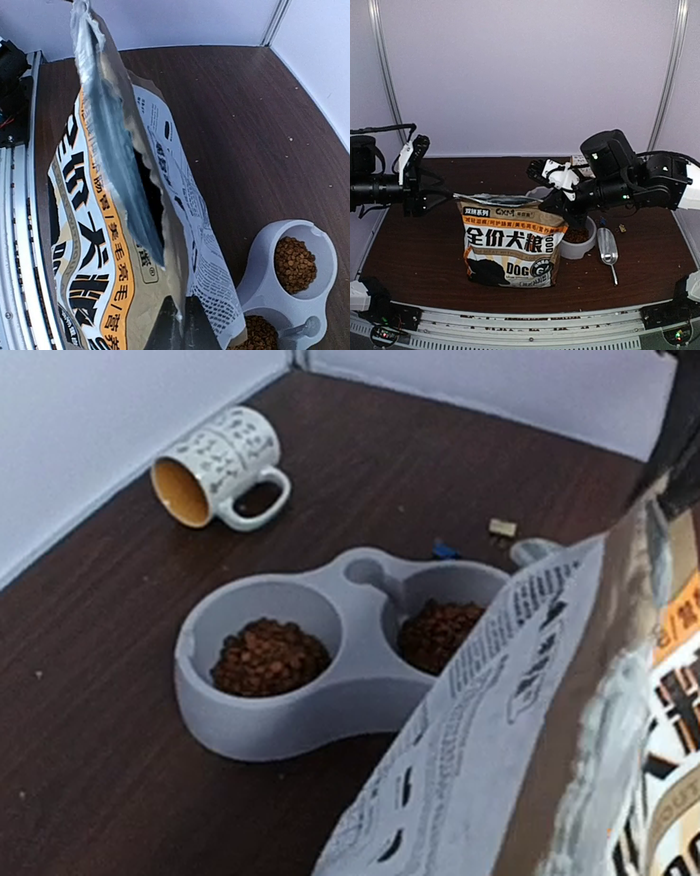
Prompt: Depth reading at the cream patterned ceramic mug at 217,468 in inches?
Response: 24.3

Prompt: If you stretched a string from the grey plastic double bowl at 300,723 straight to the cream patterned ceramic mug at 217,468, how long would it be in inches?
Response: 11.5

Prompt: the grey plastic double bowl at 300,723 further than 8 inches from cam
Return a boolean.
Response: true

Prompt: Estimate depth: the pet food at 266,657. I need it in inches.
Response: 19.8

